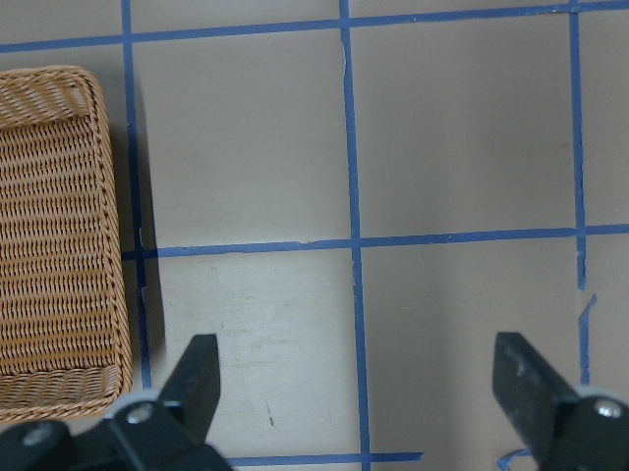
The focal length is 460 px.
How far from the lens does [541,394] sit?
0.112 m

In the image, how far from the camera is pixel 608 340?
19.10 inches

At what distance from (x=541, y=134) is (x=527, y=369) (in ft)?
1.391

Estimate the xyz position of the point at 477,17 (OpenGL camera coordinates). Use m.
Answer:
(0.161, 0.227, -0.479)

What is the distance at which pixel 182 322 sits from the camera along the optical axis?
0.501 m

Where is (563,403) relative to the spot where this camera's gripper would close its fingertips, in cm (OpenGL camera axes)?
(4.5, -0.1, 5.3)

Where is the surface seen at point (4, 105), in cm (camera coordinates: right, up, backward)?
(-32.0, 13.0, -46.0)

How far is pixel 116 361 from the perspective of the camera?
44.5 cm

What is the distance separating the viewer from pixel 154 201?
0.498 metres

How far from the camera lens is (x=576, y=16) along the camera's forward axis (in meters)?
0.475

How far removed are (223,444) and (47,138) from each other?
38.3 centimetres

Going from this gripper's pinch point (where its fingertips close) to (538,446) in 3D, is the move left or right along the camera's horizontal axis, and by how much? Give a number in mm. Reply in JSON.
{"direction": "right", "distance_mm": 41}

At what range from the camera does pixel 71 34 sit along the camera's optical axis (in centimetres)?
49.5

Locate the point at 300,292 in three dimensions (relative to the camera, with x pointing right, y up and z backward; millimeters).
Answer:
(-24, -64, -495)

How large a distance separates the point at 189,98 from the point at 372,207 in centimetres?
22.9

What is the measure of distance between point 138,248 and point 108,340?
0.338 ft

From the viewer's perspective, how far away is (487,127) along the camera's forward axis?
1.582ft

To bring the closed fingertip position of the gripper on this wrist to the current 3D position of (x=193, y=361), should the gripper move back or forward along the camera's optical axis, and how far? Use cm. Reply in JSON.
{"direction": "back", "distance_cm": 3.4}

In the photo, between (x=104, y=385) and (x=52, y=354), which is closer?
(x=104, y=385)

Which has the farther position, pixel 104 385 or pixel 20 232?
pixel 20 232

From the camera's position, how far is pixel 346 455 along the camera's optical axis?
50.0cm

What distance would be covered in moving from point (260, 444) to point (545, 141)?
1.461 ft

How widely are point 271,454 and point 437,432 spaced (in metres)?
0.182

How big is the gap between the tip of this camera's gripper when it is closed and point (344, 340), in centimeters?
34.5
